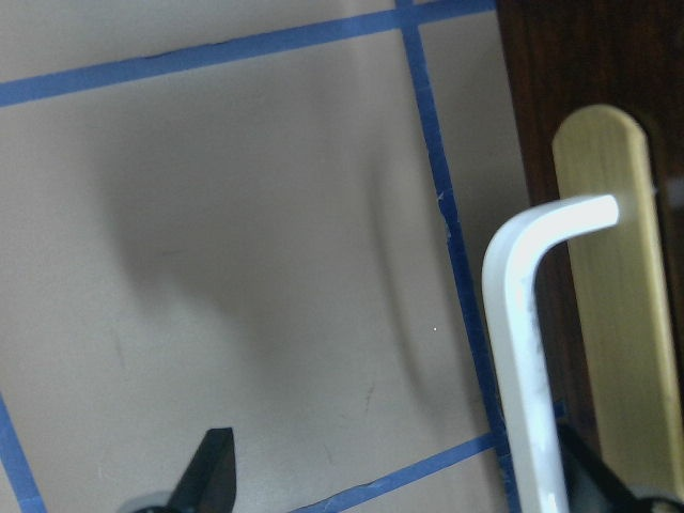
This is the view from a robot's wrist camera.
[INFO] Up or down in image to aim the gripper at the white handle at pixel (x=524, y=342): up
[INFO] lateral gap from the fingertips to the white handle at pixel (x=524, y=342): 3.7 centimetres to the right
